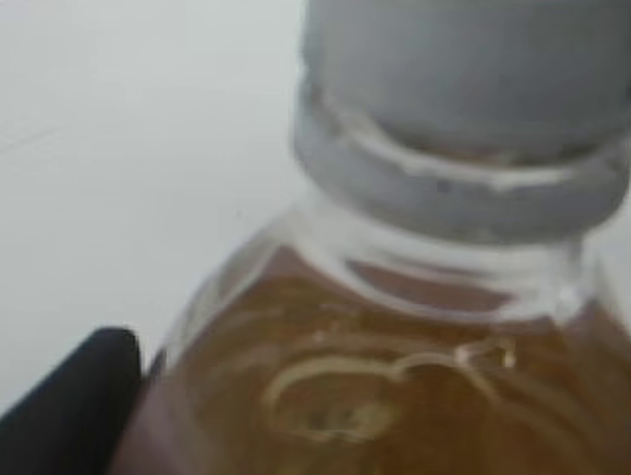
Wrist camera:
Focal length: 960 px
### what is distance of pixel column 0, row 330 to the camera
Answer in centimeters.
32.6

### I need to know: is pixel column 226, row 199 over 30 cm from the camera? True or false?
true

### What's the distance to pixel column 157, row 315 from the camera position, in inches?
13.3

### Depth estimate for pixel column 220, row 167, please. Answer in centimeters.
42.0

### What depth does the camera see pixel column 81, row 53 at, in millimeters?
500

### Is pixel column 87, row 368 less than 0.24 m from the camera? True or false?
true

